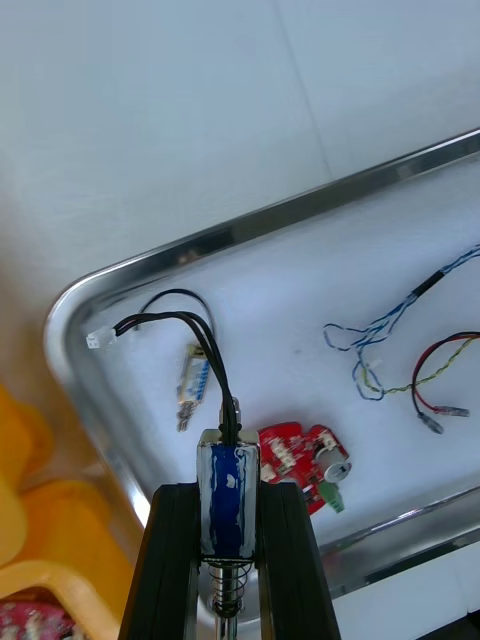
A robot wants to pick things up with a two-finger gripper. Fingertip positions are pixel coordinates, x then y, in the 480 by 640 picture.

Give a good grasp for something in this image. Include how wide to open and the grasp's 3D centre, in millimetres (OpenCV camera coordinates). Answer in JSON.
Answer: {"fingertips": [[109, 340], [260, 323]], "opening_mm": 73, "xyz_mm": [-21, 10, 191]}

